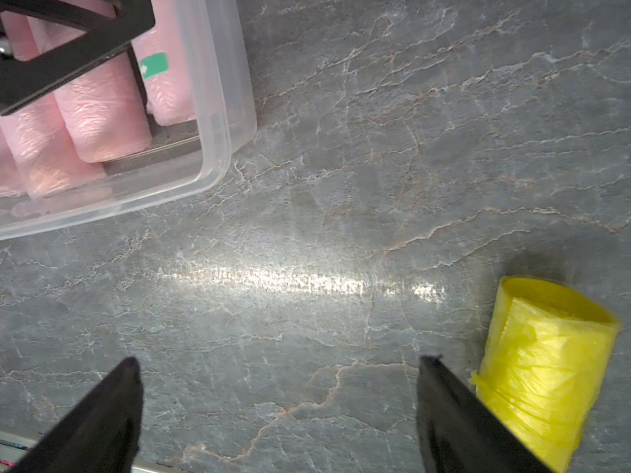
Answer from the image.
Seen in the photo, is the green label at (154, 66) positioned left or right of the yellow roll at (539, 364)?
left
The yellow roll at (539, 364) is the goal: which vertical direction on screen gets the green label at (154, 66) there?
down
